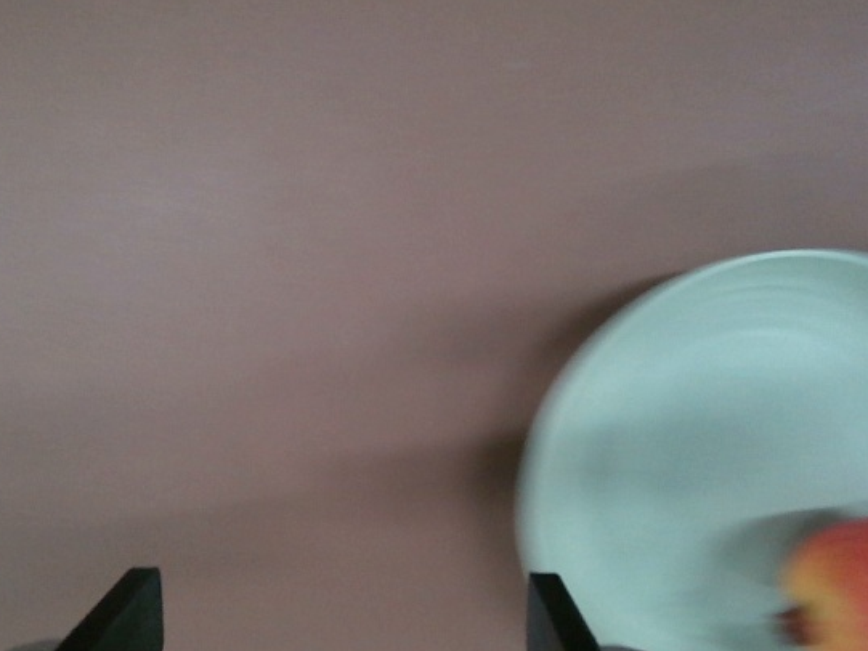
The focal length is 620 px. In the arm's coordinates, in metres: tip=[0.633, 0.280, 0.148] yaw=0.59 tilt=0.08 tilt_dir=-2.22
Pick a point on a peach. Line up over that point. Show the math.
Peach: pixel (841, 578)
Going straight down, the gripper lands at: (389, 435)
Offset right in the image ≈ 0.197 m
Offset up in the image ≈ -0.050 m
Image right, in the arm's axes = (cos(yaw), sin(yaw)) = (cos(0.59), sin(0.59)) = (0.831, 0.556)
Image up, in the arm's axes = (-sin(yaw), cos(yaw)) = (-0.556, 0.831)
Move = offset right × image right + offset up × image up = 0.197 × (0.831, 0.556) + (-0.050) × (-0.556, 0.831) = (0.192, 0.068) m
Goal = tip + move = (0.633, 0.280) + (0.192, 0.068) = (0.825, 0.348) m
Length of the move = √(0.192² + 0.068²) = 0.204 m
Lined up before moving (within 0.02 m)? 0.204 ≥ 0.02, so no
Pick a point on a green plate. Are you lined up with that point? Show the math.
Green plate: pixel (724, 422)
Going straight down, the gripper lands at: (389, 435)
Offset right in the image ≈ 0.161 m
Offset up in the image ≈ 0.009 m
Image right, in the arm's axes = (cos(yaw), sin(yaw)) = (cos(0.59), sin(0.59)) = (0.831, 0.556)
Image up, in the arm's axes = (-sin(yaw), cos(yaw)) = (-0.556, 0.831)
Move = offset right × image right + offset up × image up = 0.161 × (0.831, 0.556) + 0.009 × (-0.556, 0.831) = (0.129, 0.097) m
Goal = tip + move = (0.633, 0.280) + (0.129, 0.097) = (0.762, 0.377) m
Length of the move = √(0.129² + 0.097²) = 0.161 m
Lined up (within 0.02 m)? 0.161 ≥ 0.02, so no
